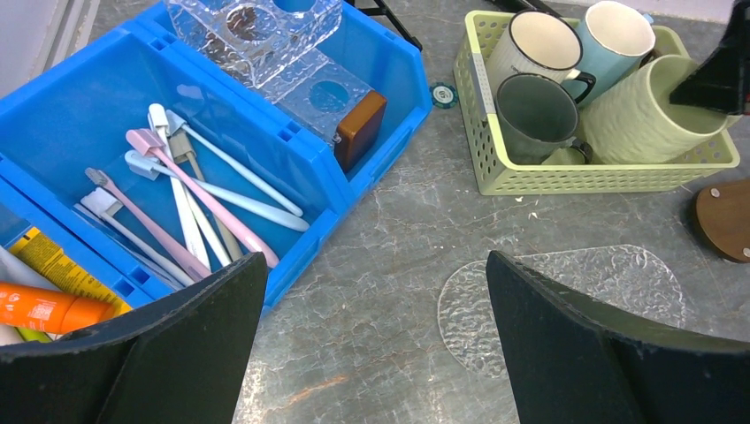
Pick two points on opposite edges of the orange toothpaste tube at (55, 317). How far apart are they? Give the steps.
Real span ~ 3.0 cm
Edge pixels: (53, 333), (59, 291)
Apparent span = sqrt((59 - 53)**2 + (333 - 291)**2) = 42 px
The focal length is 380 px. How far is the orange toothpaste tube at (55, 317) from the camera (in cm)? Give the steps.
Depth = focal length * real span / apparent span = 380 * 3.0 / 42 = 27.1 cm
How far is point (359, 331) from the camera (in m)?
0.364
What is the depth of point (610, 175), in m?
0.410
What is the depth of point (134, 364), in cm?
6.8
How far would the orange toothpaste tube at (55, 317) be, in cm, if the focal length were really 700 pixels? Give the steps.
Depth = focal length * real span / apparent span = 700 * 3.0 / 42 = 50.0 cm
